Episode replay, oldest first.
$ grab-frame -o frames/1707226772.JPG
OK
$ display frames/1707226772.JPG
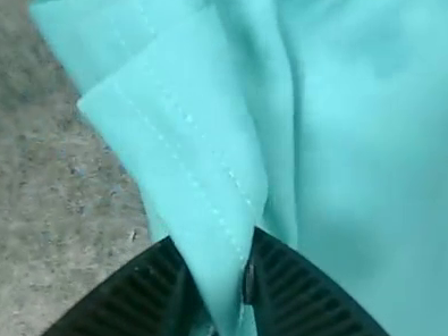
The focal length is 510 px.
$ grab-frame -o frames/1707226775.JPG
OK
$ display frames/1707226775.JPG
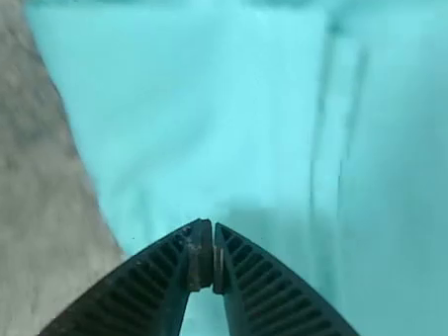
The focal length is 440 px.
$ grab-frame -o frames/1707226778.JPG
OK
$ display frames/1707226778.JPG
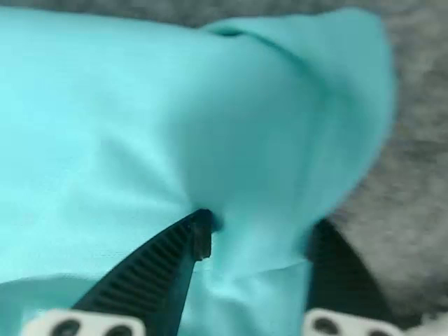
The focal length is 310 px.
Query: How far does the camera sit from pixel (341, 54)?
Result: ~7.7 centimetres.
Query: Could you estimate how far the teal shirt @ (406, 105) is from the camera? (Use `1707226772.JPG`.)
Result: ~14.5 centimetres.
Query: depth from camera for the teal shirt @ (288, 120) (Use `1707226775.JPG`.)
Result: ~14.3 centimetres.
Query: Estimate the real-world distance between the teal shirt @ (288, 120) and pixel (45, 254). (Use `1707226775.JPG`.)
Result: ~9.6 centimetres.
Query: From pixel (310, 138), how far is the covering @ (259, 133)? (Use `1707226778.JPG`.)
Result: ~1.5 centimetres.
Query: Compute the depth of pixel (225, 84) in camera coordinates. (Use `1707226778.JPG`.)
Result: ~8.5 centimetres.
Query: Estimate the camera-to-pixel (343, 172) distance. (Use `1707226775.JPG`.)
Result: ~15.1 centimetres.
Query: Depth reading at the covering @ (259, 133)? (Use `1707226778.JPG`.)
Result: ~9.3 centimetres.
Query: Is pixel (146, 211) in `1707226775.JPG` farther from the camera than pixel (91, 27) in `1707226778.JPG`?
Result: Yes.
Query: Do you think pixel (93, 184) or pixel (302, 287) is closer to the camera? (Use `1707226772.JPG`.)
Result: Pixel (302, 287).
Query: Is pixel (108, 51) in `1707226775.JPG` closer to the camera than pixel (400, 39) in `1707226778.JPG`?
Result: No.
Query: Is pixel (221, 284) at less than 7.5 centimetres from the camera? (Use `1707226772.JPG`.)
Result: No.
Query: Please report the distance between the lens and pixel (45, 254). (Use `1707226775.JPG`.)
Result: ~15.9 centimetres.
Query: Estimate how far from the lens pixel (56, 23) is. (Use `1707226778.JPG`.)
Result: ~8.1 centimetres.
